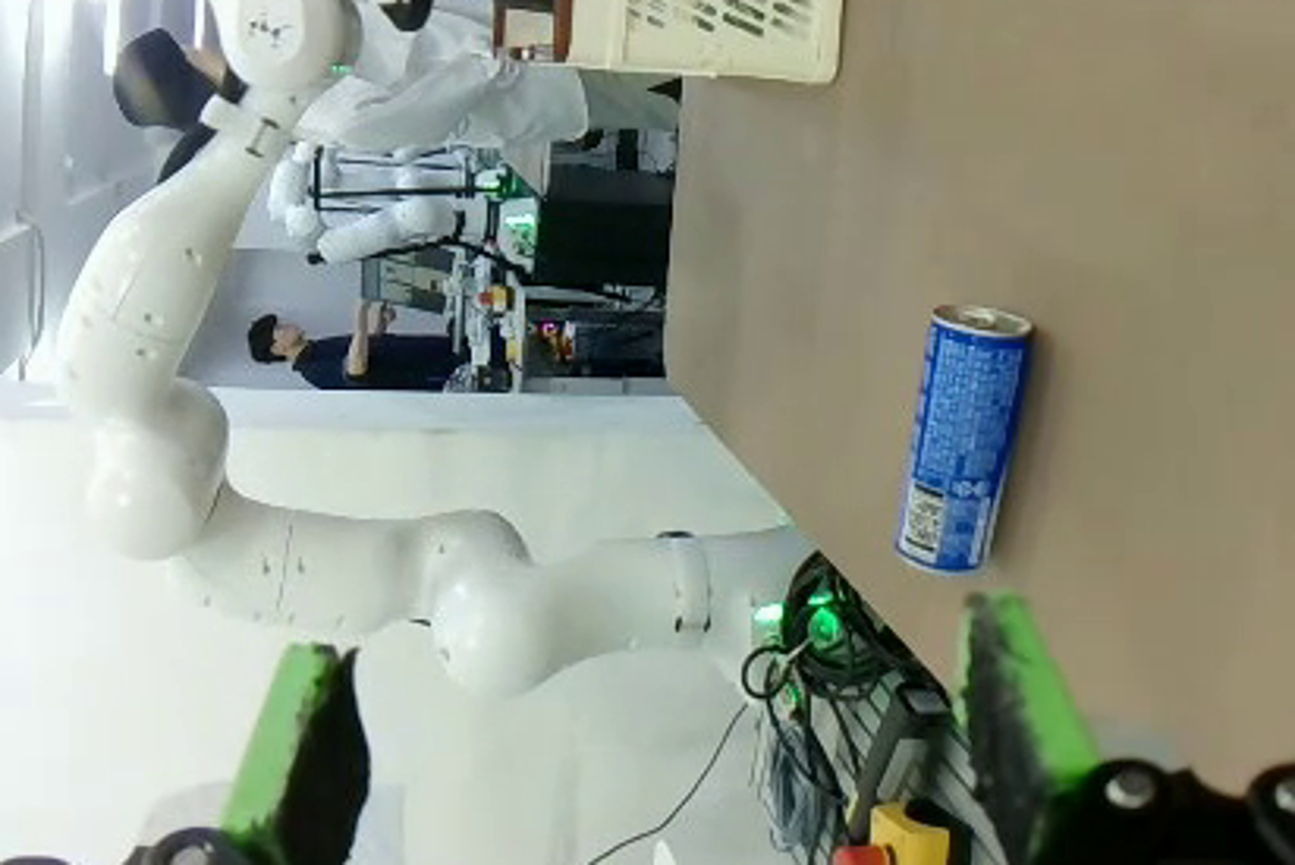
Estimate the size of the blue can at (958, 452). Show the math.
Physical span ≈ 14.1 cm
Opposite edges: (935, 571), (987, 309)
Span in the image = √((987 - 935)² + (571 - 309)²) = 267 px
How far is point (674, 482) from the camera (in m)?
2.119
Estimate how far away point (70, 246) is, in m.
4.288
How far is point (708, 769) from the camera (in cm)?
200.1
